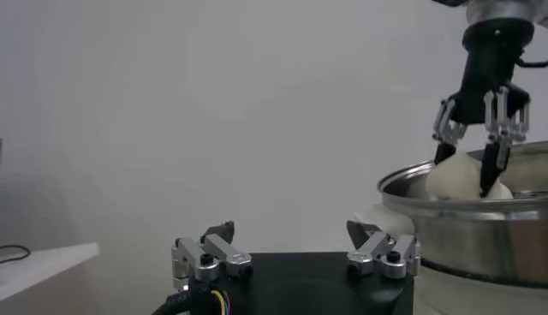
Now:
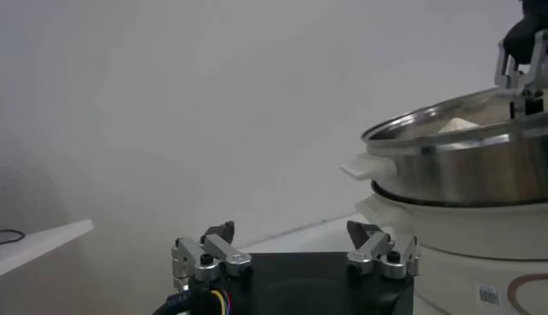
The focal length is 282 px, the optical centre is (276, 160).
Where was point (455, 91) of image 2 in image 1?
[472, 138]
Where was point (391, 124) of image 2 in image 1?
[408, 172]
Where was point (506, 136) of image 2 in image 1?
[533, 213]
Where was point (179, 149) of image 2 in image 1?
[191, 176]
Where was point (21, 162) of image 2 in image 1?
[38, 176]
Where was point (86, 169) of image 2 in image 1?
[99, 189]
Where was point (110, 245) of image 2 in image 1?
[113, 266]
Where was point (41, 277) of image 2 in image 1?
[41, 294]
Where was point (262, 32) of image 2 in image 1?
[282, 69]
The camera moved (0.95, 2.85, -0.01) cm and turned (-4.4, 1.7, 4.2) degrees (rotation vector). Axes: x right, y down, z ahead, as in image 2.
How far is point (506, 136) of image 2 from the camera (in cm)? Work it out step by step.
Same point in image 1: (533, 213)
Lens distortion: small
Corrected for the turn = (533, 213) rotated by (4.4, -1.7, -4.2) degrees = (518, 172)
Parallax in y = 172 - 136 = 36 px
Pixels from centre = 172 - 160 = 12 px
Depth = (focal length × move down - pixels from centre × move ahead) / parallax = (282 × 2.85 - 12 × (-0.01)) / 36 = (803.7 - (-0.12)) / 36 = 803.82 / 36 = 22.3 cm
